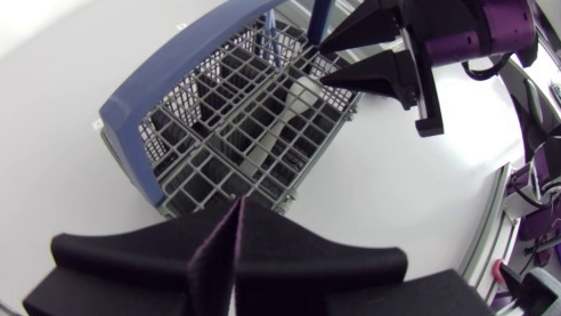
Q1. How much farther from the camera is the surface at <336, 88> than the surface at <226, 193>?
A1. 4.2 cm

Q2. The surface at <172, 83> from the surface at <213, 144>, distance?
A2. 9.1 cm

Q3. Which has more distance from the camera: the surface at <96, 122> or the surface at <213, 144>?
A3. The surface at <96, 122>

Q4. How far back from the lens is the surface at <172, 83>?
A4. 9.5 cm

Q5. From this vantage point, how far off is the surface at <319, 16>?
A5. 20.7 cm

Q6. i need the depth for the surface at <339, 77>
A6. 20.7 cm

